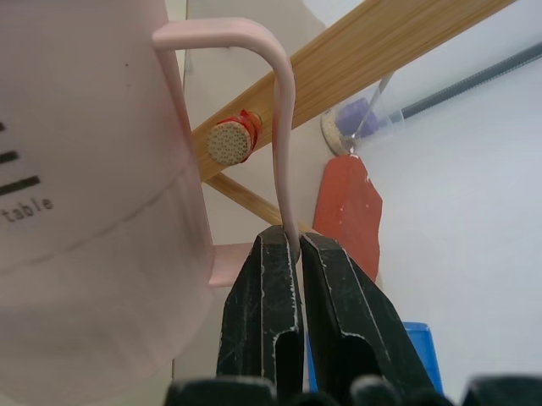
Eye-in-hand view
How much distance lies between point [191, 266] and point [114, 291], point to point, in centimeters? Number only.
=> 2.2
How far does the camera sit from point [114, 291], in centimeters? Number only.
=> 8.5
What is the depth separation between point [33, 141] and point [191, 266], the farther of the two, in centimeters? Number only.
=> 3.3
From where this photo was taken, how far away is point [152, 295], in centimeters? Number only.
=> 9.3
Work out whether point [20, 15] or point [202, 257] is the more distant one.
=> point [202, 257]
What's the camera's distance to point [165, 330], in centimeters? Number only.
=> 10.5
